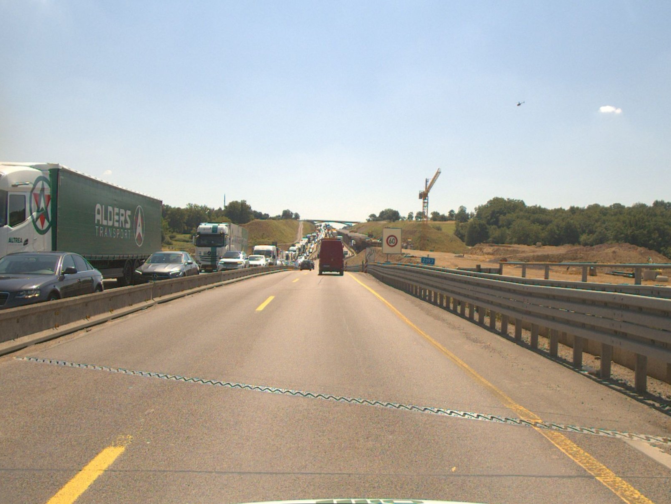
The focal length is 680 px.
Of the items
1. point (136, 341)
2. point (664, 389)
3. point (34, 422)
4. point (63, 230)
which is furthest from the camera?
point (63, 230)

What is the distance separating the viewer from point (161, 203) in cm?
3414

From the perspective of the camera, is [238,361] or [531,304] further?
[531,304]

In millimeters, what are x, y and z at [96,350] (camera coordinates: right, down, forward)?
(-3657, 1431, 10366)

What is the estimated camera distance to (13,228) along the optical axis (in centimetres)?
1810

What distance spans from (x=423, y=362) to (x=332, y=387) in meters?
2.33

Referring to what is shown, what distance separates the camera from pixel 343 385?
313 inches

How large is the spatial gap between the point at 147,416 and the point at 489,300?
10472mm

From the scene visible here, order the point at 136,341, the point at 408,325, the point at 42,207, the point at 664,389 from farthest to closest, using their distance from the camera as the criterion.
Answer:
the point at 42,207, the point at 408,325, the point at 136,341, the point at 664,389

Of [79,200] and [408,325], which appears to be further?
[79,200]

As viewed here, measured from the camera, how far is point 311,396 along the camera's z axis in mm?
7232

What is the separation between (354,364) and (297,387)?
1.69m

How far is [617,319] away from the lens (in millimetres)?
9071

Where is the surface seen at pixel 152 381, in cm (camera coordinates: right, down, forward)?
(-210, 142, 779)

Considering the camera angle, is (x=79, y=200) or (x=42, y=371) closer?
(x=42, y=371)

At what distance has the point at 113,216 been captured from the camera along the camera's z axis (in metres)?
26.4

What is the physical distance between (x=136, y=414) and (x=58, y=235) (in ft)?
53.5

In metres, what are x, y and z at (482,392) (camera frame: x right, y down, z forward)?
(1.67, 1.51, 7.68)

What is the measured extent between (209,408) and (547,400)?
11.7 feet

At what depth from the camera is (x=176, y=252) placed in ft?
89.1

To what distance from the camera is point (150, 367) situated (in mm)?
8878

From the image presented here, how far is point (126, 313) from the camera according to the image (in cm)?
1533

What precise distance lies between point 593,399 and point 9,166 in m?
17.6
